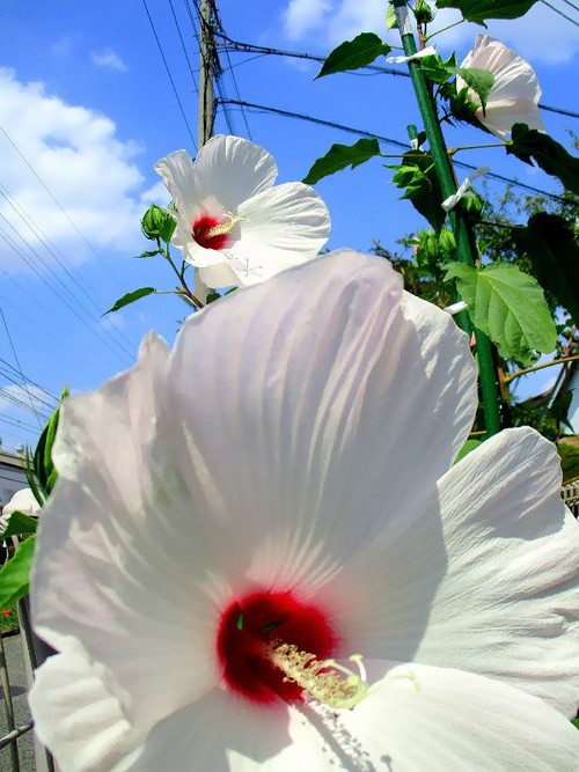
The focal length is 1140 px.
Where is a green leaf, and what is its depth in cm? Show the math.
Pixel: (506, 308)
Edges: (461, 263), (549, 351)
Size in the image = sqrt((549 - 461)^2 + (351 - 263)^2) = 124 px
Physical size ≈ 12.2 cm
Distance from the camera = focal length * physical size / size in the image = 1140 * 12.2 / 124 = 112.2 cm
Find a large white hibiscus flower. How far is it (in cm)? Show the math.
Pixel: (241, 212)
Edges: (158, 163), (313, 256)
Size in the image = sqrt((313 - 158)^2 + (256 - 163)^2) = 181 px
Physical size ≈ 16.1 cm
Distance from the camera = focal length * physical size / size in the image = 1140 * 16.1 / 181 = 101.4 cm
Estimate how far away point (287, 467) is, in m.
0.630
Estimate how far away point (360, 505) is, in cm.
64.9
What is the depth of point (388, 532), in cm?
65.7
